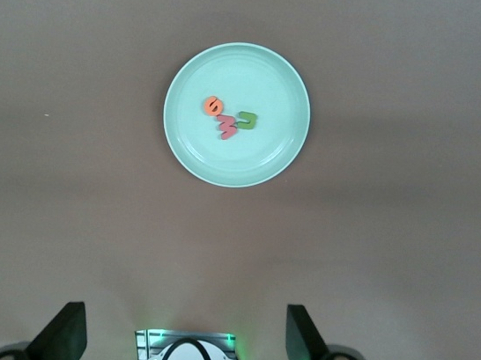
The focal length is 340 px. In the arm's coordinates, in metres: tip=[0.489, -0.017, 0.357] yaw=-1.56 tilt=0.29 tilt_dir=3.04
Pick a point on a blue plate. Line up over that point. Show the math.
Blue plate: pixel (249, 77)
Going straight down, the gripper lands at: (209, 132)
Error right in the image ≈ 0.055 m
Error up in the image ≈ 0.077 m
Image right, in the arm's axes = (cos(yaw), sin(yaw)) = (cos(-1.56), sin(-1.56)) = (0.011, -1.000)
Image up, in the arm's axes = (-sin(yaw), cos(yaw)) = (1.000, 0.011)
Move = error right × image right + error up × image up = 0.055 × (0.011, -1.000) + 0.077 × (1.000, 0.011) = (0.078, -0.054) m
Goal = tip + move = (0.489, -0.017) + (0.078, -0.054) = (0.567, -0.071) m
Length of the move = √(0.078² + (-0.054)²) = 0.095 m
Lined up to begin with (within 0.02 m)? 0.095 ≥ 0.02, so no
